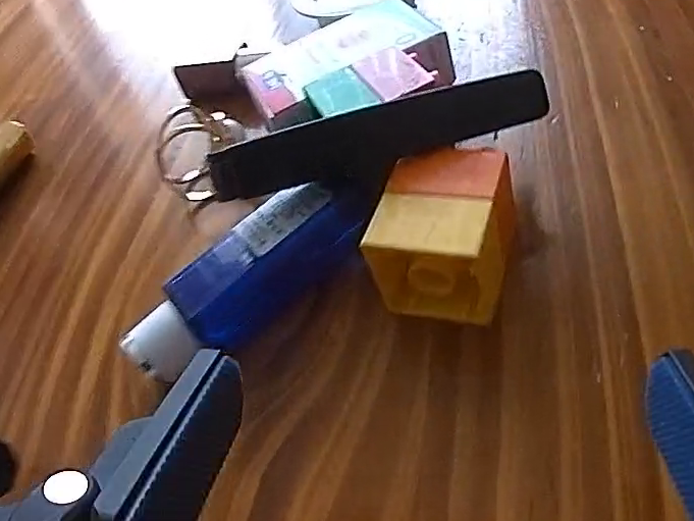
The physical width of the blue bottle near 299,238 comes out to 0.028 meters.
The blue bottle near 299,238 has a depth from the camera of 0.184 meters.
